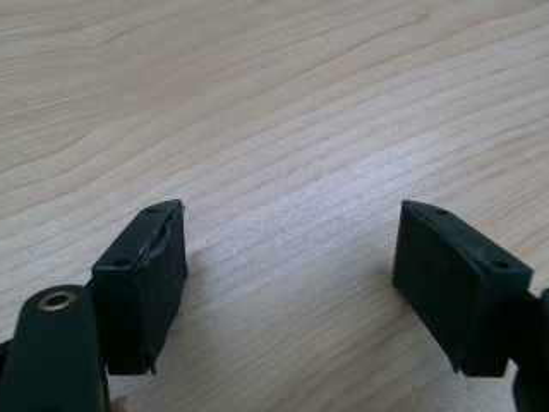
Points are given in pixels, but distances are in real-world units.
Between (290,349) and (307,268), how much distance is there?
0.076 ft

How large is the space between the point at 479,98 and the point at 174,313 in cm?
13.7

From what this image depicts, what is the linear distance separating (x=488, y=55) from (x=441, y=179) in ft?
0.23

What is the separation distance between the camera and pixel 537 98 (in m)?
0.15

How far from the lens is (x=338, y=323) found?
102 millimetres

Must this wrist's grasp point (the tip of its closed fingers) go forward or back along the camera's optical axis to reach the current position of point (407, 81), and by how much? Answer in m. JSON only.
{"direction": "forward", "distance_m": 0.037}

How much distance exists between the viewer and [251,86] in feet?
0.48

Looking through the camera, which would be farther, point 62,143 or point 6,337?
point 62,143

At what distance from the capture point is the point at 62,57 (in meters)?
0.15

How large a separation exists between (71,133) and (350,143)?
0.10 metres

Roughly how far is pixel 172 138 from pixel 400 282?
8.9cm

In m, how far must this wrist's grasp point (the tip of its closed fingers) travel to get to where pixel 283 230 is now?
0.001

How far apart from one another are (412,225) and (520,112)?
0.315 ft

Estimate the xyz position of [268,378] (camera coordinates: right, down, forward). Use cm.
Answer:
(-0.2, 4.4, 9.4)

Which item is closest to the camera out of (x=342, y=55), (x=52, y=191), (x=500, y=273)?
(x=500, y=273)

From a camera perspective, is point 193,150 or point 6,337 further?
point 193,150

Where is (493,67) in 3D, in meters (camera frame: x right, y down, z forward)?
(0.089, -0.057, 0.157)

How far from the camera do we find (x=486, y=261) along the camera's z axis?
0.06 metres

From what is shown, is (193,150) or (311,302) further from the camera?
(193,150)

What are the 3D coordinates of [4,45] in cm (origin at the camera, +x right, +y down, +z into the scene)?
(-11.7, -7.0, 15.4)

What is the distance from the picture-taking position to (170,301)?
82 mm

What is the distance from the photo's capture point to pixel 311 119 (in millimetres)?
138

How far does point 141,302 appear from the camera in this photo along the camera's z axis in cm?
6.5

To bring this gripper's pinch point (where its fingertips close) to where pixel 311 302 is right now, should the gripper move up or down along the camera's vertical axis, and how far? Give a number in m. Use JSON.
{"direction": "down", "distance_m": 0.019}

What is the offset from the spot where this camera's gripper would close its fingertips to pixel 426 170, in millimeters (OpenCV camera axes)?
(48, -19, 15)

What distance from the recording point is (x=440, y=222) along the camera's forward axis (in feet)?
0.25

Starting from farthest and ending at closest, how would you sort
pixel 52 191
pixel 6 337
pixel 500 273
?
1. pixel 52 191
2. pixel 6 337
3. pixel 500 273
